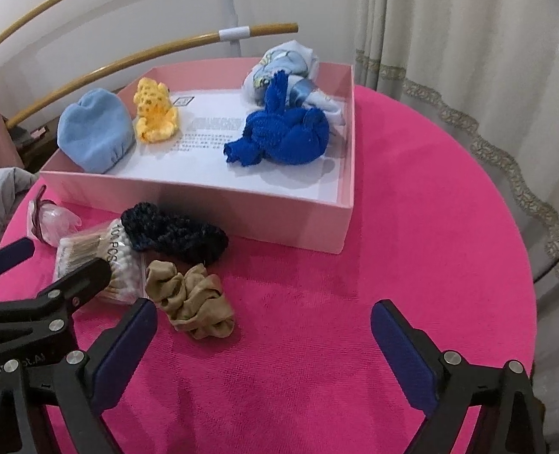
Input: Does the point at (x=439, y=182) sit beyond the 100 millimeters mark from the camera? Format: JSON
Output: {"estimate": true}
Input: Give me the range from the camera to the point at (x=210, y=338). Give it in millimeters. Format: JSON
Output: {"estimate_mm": 146}
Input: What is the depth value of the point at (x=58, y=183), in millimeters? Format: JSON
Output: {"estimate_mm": 192}
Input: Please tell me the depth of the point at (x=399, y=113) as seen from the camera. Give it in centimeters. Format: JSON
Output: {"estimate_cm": 29.8}
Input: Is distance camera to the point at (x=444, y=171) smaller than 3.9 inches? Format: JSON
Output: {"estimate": false}
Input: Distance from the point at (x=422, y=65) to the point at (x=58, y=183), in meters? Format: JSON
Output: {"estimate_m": 1.339}
